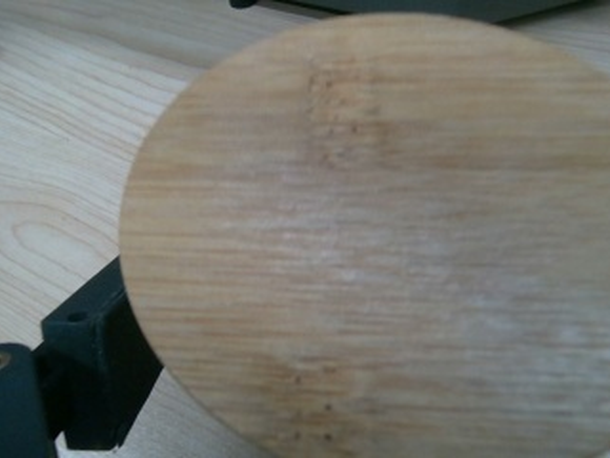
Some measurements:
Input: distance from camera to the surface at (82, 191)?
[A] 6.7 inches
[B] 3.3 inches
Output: [A] 6.7 inches
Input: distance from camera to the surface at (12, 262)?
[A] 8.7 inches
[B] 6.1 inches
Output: [B] 6.1 inches
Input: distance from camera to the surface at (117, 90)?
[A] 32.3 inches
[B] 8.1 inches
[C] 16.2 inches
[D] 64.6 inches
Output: [B] 8.1 inches
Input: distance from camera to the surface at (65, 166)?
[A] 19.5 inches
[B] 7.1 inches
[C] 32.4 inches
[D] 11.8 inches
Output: [B] 7.1 inches
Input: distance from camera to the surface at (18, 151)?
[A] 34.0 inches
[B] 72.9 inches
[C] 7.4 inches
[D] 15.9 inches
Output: [C] 7.4 inches
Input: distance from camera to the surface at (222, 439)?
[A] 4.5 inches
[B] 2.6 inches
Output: [A] 4.5 inches
